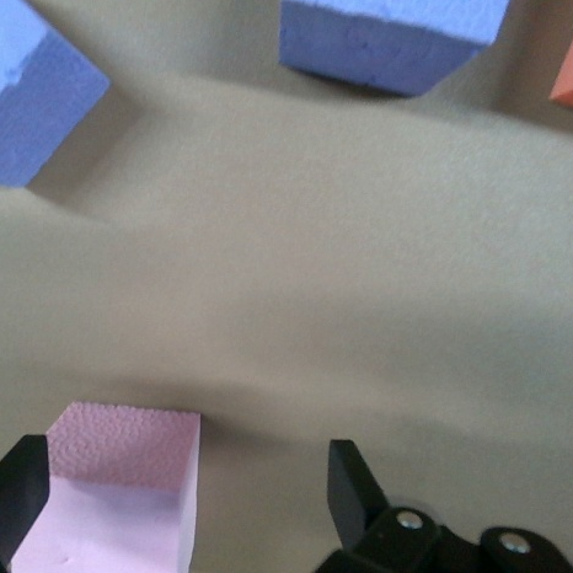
- wrist-cam TCP alignment to the pink block seen at (118,514): Left by 0.022 metres, then down by 0.012 metres
- range to the pink block seen at (118,514): 0.155 metres
